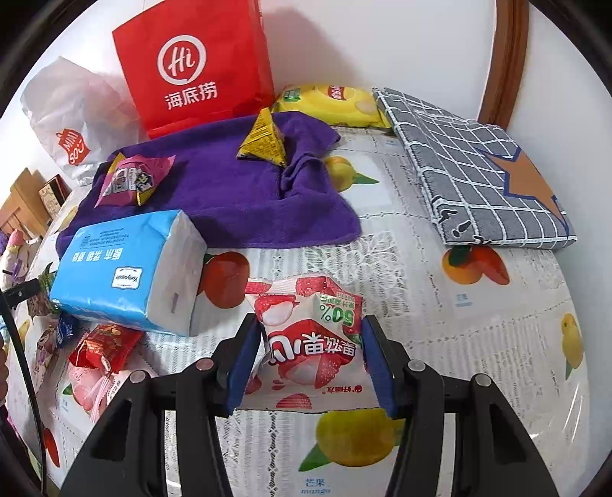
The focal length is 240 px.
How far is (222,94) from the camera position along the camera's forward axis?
0.843 feet

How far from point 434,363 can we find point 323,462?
9.9cm

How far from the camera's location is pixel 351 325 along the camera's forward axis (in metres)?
0.105

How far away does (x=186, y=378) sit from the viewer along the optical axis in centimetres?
6.2

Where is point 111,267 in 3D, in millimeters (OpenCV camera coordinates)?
(-139, 5, 120)

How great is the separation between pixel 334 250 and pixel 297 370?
119mm

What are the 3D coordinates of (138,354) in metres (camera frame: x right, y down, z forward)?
(-0.137, 0.075, 0.137)

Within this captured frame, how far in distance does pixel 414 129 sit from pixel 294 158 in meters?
0.153

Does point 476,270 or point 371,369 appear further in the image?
point 476,270

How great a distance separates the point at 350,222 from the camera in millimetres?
200

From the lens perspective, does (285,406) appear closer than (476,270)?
Yes

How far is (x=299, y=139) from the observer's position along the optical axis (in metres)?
0.237

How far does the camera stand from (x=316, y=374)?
0.090 m

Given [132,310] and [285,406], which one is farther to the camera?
[132,310]

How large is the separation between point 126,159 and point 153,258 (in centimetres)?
18.8

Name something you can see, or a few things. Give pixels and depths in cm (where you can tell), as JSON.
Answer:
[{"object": "lychee jelly packet", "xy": [310, 340], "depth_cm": 9.3}, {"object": "purple towel", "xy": [237, 199]}, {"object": "yellow pyramid packet", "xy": [264, 142], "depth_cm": 22.3}, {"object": "fruit-print tablecloth", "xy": [478, 325], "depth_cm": 14.7}]

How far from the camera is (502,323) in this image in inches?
5.69

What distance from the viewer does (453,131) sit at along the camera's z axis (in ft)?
0.977
